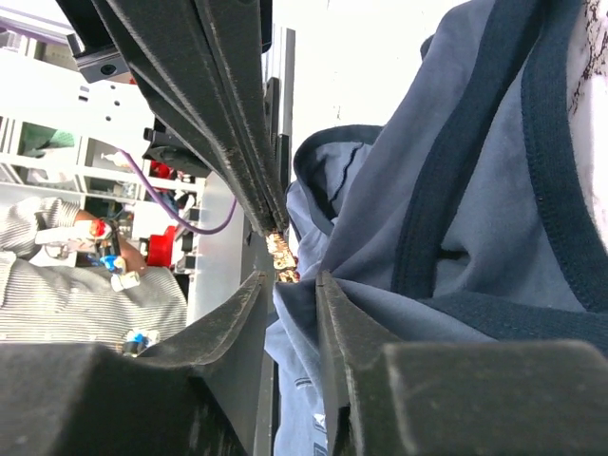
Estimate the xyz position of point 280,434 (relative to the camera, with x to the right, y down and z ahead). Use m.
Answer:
(-0.025, 0.195, 0.352)

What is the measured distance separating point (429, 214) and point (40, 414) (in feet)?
0.485

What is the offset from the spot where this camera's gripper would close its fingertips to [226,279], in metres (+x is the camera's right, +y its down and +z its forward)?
(-0.124, 0.061, 0.458)

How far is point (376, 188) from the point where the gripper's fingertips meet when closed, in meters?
0.054

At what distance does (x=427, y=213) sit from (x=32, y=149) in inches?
93.08

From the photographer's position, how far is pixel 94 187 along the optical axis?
2.251 metres

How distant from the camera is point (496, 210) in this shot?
5.74 inches

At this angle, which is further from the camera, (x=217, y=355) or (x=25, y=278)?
(x=25, y=278)

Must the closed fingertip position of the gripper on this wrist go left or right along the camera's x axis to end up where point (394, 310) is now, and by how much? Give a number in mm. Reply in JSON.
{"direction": "right", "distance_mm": 36}

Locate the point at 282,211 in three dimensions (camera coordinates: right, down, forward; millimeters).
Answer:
(-9, -7, 137)

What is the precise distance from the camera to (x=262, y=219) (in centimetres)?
13.6

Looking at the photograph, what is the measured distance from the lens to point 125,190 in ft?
7.585

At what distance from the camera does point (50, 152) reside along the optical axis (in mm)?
1955

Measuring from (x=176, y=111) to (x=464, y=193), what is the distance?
124 millimetres

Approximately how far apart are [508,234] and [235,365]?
116mm

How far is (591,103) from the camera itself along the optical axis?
5.57 inches

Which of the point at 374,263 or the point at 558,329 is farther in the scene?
the point at 374,263

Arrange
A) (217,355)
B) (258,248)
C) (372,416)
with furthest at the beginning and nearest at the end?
(258,248) → (217,355) → (372,416)

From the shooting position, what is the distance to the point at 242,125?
0.392 ft

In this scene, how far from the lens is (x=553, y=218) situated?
0.453 ft

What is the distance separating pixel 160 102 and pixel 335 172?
6.81 inches

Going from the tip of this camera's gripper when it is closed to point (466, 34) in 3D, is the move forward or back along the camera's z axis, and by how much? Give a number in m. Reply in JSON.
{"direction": "forward", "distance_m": 0.020}

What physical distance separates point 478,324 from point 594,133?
0.290ft

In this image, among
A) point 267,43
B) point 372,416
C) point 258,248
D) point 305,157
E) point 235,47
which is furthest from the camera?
point 258,248

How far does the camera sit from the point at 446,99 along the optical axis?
0.549ft

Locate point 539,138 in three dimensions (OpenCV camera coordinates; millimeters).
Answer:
(89, -35, 141)

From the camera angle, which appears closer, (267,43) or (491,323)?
(491,323)
